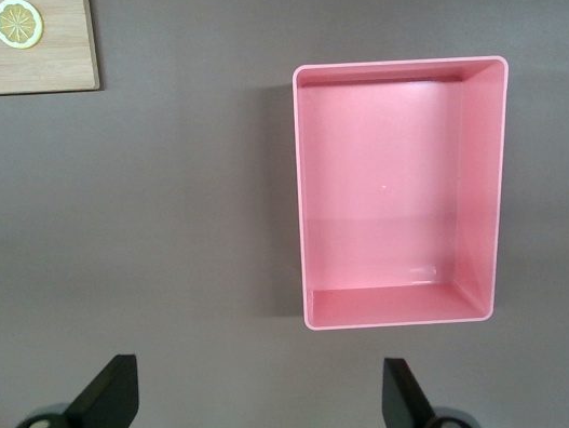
what is distance of the spot at pixel (251, 185) to the camera
In metres, please. Answer in JSON. Answer: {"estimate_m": 0.586}
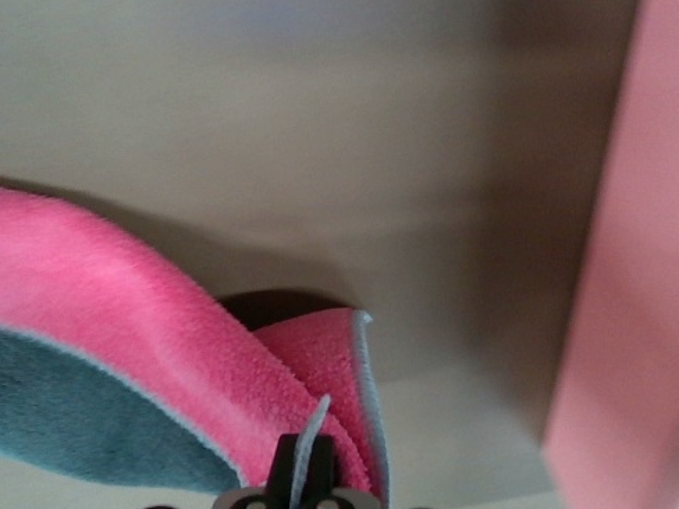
what is distance of the spot at pixel (665, 241) to the camera
In metres, please. Answer in JSON. Answer: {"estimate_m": 0.187}
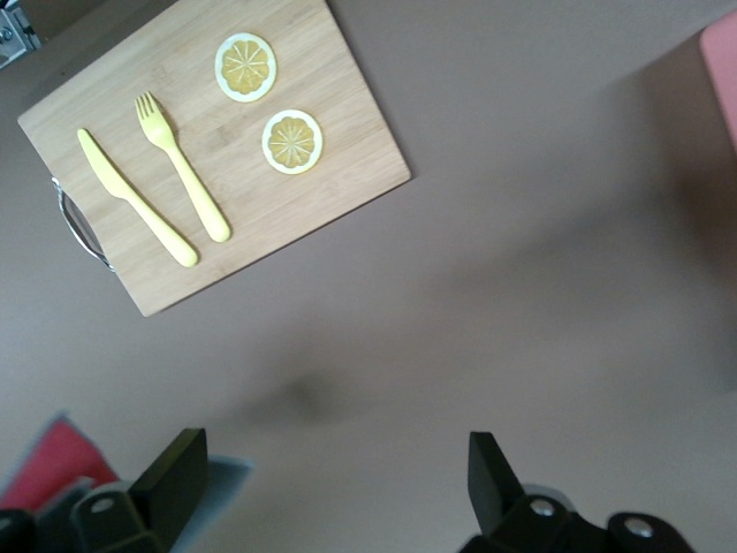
what is distance of the spot at pixel (126, 24) to the camera
In metres, please. Answer in JSON. Answer: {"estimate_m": 0.426}
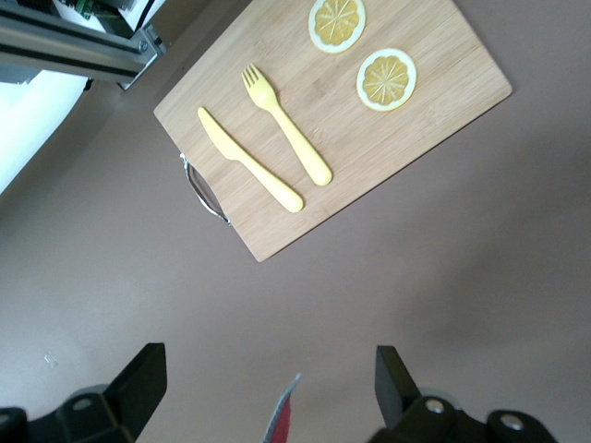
what is distance of the spot at pixel (289, 19) to the camera
In metres, please. Answer in JSON. Answer: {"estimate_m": 0.377}
